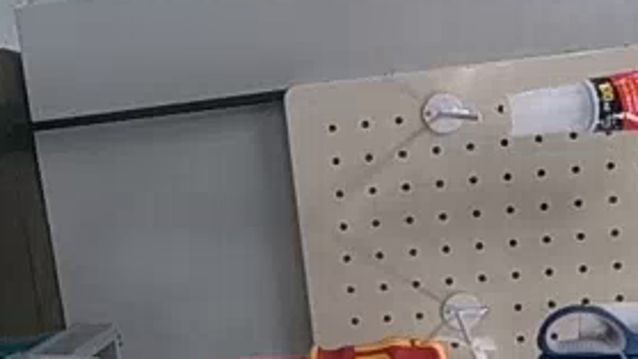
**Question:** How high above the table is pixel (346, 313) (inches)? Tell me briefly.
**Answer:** It's 1.1 inches up.

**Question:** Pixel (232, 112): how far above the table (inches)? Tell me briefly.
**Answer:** Its height is 0.0 inches.

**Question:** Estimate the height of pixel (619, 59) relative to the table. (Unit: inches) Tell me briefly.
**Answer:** It's 1.0 inches up.

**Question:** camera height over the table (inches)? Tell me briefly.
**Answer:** The camera is at 18.1 inches.

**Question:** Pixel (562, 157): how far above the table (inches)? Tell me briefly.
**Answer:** Its height is 1.1 inches.

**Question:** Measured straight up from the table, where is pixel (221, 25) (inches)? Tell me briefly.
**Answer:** It's 0.0 inches up.

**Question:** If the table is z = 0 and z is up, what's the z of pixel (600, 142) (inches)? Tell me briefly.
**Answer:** It's 1.1 inches up.

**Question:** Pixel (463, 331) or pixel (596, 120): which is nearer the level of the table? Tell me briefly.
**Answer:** Pixel (463, 331) is lower.

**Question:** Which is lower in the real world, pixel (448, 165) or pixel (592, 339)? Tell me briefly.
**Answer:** Pixel (448, 165) is lower.

